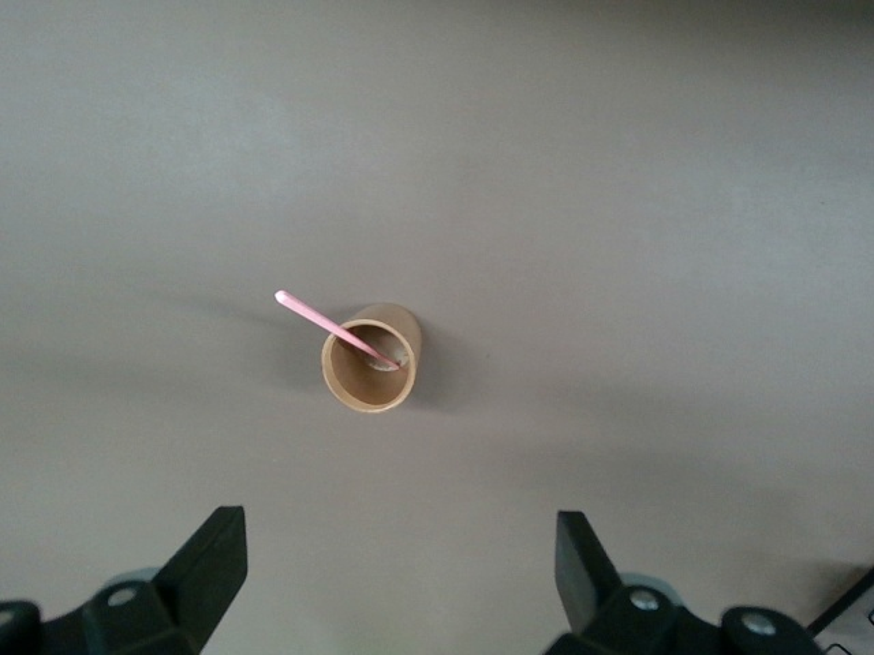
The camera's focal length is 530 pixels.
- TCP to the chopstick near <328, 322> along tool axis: 25.7 cm
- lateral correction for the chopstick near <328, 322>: left
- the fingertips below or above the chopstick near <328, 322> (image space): below
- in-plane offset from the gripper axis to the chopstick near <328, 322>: left 7.4 cm; up 3.6 cm
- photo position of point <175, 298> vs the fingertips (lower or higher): higher
